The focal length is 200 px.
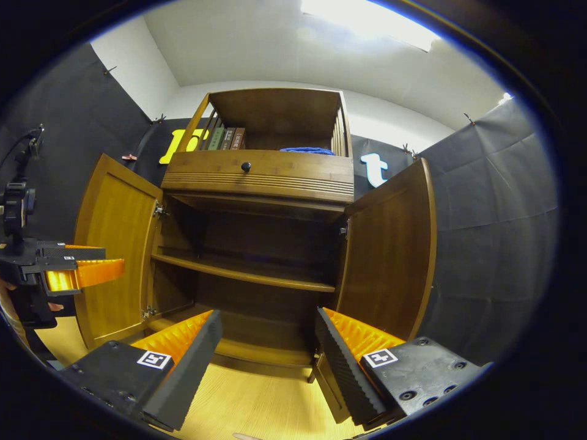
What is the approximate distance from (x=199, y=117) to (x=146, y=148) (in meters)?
0.64

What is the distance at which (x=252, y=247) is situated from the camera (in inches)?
33.63

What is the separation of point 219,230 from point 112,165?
61.7 cm

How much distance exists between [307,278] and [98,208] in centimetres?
62.2

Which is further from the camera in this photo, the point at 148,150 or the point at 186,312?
the point at 148,150

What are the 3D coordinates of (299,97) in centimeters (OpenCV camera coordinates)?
(5.0, -61.3, 70.8)

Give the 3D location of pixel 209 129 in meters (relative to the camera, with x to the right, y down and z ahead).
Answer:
(-0.468, -0.608, 0.947)

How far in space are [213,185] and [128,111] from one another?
1.01 meters

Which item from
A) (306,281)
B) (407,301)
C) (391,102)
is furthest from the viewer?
(391,102)

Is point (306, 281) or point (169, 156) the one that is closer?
point (306, 281)

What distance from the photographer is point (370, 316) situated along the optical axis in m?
0.28

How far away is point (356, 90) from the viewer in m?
1.80

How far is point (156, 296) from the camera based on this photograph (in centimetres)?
49.5

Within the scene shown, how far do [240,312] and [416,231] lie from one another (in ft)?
2.72

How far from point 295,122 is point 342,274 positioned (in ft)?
2.75

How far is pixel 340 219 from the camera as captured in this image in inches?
23.05

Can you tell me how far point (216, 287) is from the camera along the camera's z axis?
807 mm

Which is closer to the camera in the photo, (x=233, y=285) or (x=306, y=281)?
(x=306, y=281)

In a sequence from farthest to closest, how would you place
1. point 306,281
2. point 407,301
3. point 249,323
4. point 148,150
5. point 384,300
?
point 148,150
point 249,323
point 306,281
point 384,300
point 407,301

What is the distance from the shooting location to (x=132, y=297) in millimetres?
381

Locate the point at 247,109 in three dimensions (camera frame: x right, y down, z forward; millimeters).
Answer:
(-202, -623, 800)

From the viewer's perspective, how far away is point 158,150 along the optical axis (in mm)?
961

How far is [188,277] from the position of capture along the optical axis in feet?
2.37
